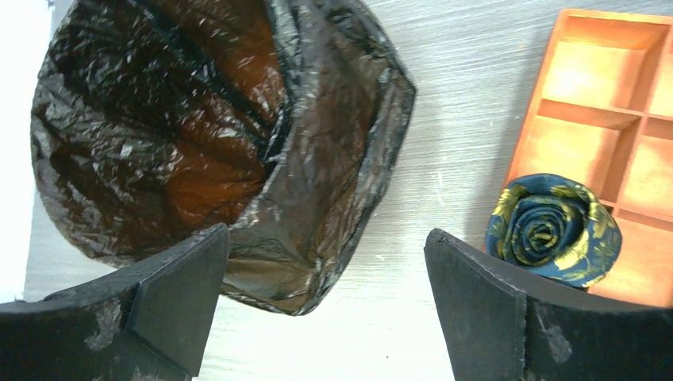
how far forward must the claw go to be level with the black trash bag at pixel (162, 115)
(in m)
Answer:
0.209 meters ahead.
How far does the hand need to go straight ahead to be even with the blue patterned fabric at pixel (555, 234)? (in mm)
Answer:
The blue patterned fabric at pixel (555, 234): 82 millimeters.
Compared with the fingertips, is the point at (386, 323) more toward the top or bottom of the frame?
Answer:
The point at (386, 323) is nearer the bottom of the frame than the fingertips.
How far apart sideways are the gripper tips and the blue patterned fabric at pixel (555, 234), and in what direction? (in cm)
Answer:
Estimate: 19.8 centimeters to the right.
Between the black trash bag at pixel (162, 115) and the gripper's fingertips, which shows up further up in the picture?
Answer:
The black trash bag at pixel (162, 115) is further up in the picture.
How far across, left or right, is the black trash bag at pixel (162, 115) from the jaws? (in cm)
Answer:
Looks like 17.3 centimeters to the left.
